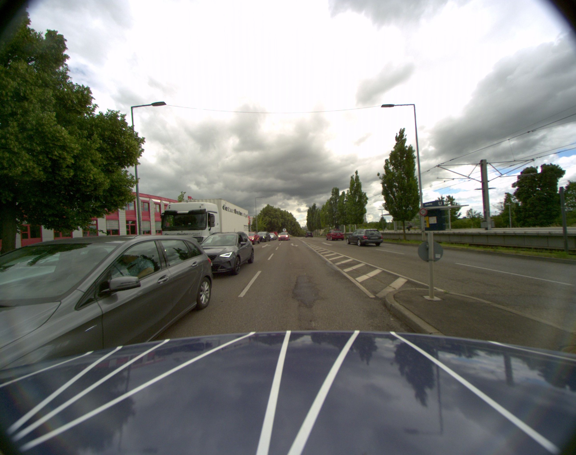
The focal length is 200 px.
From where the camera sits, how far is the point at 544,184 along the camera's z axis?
1266 inches

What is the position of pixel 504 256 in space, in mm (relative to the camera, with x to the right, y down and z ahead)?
(9740, 1208, 9157)

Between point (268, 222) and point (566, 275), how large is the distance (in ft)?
203

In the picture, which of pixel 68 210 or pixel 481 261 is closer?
pixel 481 261

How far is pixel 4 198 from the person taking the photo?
7.37m

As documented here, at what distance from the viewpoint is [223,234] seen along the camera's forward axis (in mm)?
12980

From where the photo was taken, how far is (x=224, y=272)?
21.4ft

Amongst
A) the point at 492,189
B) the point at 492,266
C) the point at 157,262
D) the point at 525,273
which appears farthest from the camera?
the point at 492,189

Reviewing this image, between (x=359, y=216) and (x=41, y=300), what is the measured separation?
96.3 ft

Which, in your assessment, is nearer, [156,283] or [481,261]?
[156,283]

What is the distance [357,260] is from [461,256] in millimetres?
5242

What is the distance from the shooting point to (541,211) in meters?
31.9

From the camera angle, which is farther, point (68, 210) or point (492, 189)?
point (492, 189)

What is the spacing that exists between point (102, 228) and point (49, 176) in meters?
22.1

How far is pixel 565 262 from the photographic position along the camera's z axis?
7227 millimetres

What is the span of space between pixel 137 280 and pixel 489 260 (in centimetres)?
1261

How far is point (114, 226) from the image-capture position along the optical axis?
1031 inches

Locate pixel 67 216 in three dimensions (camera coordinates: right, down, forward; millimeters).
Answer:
(-10871, -661, 9943)

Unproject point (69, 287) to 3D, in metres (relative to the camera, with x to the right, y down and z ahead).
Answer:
(-3.08, 0.81, 2.83)

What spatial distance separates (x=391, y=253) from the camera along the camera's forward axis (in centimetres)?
1216

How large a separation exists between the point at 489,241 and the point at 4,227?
103ft

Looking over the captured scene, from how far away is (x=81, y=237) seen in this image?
23.5m

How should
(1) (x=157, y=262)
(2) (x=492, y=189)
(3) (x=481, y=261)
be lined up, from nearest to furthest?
(1) (x=157, y=262) → (3) (x=481, y=261) → (2) (x=492, y=189)
